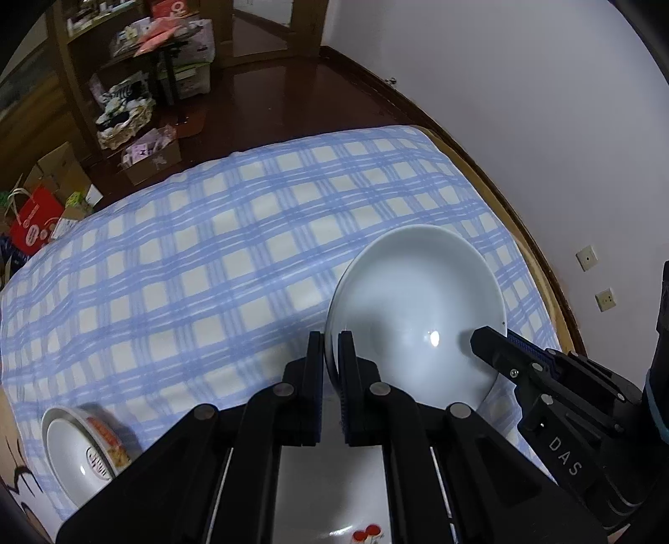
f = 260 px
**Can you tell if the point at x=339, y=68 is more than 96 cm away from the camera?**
Yes

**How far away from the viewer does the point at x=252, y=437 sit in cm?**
~6 cm

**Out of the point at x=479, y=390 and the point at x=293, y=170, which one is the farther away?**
The point at x=293, y=170

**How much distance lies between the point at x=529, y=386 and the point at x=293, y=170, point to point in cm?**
~32 cm

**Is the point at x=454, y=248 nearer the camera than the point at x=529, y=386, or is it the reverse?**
The point at x=529, y=386

